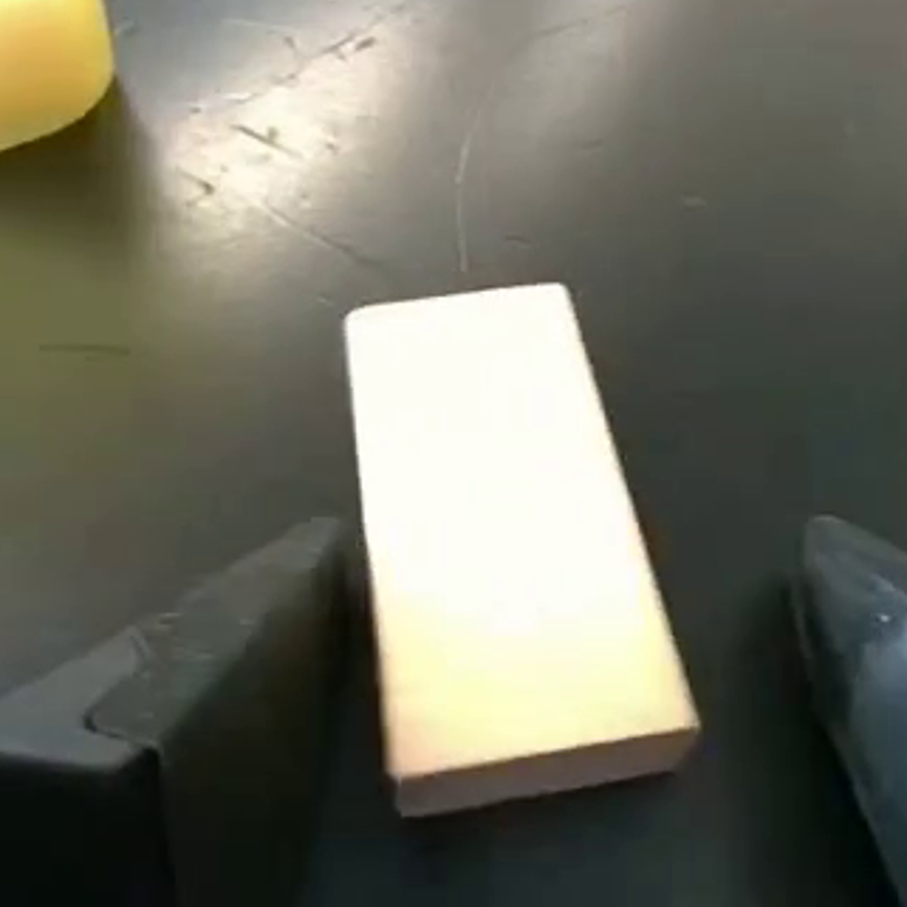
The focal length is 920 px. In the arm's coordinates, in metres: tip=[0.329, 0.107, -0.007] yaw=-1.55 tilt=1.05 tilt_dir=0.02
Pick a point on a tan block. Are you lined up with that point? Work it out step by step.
Tan block: at (504, 541)
Where the gripper would land if lowered straight down: (582, 566)
Offset right in the picture: about -0.009 m
Offset up in the picture: about -0.006 m, ignoring height (the point only appears above the landing spot because of the viewpoint)
Picture right, in the arm's axes = (cos(yaw), sin(yaw)) = (cos(-1.55), sin(-1.55)) = (0.021, -1.000)
Picture up, in the arm's axes = (-sin(yaw), cos(yaw)) = (1.000, 0.021)
Move = offset right * picture right + offset up * picture up = -0.009 * (0.021, -1.000) + (-0.006) * (1.000, 0.021) = (-0.006, 0.009) m
New position = tip + move = (0.329, 0.107) + (-0.006, 0.009) = (0.323, 0.116) m
Distance to move = sqrt((-0.006)^2 + 0.009^2) = 0.011 m
Lined up (within 0.02 m)? 0.011 < 0.02, so yes
